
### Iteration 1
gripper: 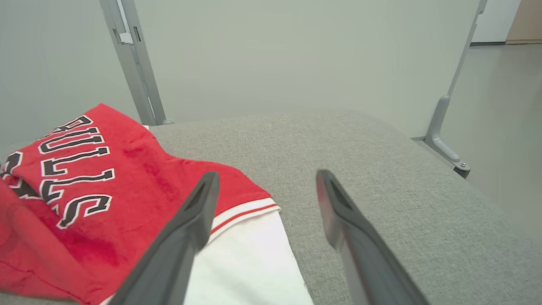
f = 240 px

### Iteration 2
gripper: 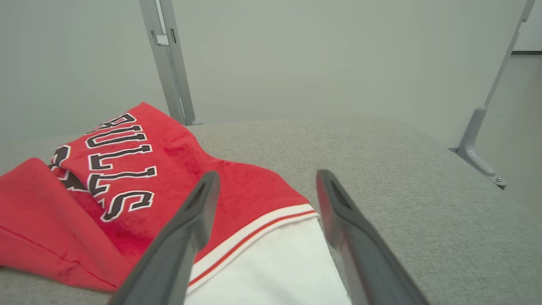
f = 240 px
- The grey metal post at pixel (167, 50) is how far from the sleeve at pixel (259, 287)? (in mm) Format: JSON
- {"estimate_mm": 660}
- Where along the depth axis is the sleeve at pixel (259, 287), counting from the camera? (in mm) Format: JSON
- {"estimate_mm": 182}
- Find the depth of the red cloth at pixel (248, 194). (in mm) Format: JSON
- {"estimate_mm": 236}
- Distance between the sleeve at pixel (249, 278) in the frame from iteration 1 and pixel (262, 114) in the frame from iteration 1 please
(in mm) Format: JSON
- {"estimate_mm": 330}
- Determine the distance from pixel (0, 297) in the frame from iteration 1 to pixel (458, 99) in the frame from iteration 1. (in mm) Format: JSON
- {"estimate_mm": 1959}
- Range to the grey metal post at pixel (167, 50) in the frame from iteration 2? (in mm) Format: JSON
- {"estimate_mm": 647}
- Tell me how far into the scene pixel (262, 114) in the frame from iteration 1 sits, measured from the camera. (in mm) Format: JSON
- {"estimate_mm": 467}
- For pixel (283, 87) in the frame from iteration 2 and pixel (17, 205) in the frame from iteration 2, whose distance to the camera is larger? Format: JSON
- {"estimate": "pixel (283, 87) in the frame from iteration 2"}
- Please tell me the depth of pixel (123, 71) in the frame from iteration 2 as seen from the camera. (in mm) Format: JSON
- {"estimate_mm": 652}
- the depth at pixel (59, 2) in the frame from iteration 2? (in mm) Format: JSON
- {"estimate_mm": 546}
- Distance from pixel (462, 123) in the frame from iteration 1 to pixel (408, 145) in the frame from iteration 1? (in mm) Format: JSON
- {"estimate_mm": 1175}
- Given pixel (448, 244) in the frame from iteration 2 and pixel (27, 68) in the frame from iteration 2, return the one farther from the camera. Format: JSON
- {"estimate": "pixel (27, 68) in the frame from iteration 2"}
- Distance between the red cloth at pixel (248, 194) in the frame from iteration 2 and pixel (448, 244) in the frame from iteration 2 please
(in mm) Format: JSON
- {"estimate_mm": 186}
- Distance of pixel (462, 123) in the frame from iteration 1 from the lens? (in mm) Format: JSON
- {"estimate_mm": 1255}
